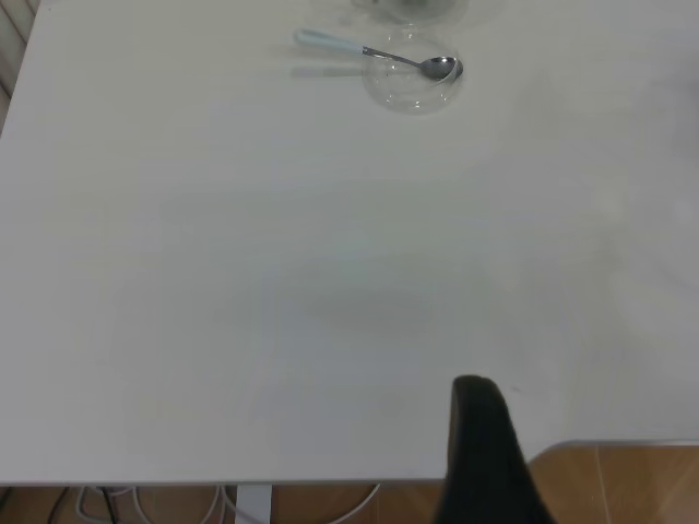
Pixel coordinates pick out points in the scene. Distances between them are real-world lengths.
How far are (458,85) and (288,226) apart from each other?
20.0 centimetres

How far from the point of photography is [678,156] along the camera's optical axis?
55.0 centimetres

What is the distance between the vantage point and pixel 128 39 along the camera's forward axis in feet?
2.020

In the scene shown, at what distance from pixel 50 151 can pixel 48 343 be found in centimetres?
17.2

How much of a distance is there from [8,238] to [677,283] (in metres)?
0.511

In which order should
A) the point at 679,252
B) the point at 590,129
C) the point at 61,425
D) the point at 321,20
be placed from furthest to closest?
the point at 321,20
the point at 590,129
the point at 679,252
the point at 61,425

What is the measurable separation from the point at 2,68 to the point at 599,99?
1.800 ft

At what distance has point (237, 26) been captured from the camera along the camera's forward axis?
0.621 meters

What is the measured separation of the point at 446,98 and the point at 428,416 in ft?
0.914

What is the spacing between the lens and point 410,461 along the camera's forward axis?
1.467 feet

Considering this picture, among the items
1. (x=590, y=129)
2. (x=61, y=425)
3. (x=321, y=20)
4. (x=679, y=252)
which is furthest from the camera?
(x=321, y=20)

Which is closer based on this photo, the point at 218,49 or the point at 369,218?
the point at 369,218

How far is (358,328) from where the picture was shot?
19.27 inches

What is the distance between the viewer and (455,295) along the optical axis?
19.65 inches

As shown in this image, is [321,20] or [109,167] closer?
[109,167]

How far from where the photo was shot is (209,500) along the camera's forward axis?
128.6 cm

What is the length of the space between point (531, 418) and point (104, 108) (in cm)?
43.2

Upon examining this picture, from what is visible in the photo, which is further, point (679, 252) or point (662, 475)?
point (662, 475)

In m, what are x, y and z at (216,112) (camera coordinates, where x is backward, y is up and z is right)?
(-0.578, 0.135, -0.121)

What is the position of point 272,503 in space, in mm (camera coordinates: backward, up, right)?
(-1252, -436, -157)

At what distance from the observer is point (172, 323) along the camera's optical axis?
494mm

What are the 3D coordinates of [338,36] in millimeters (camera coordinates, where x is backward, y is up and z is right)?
(-614, 214, -17)

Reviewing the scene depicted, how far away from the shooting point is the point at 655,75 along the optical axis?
0.588m
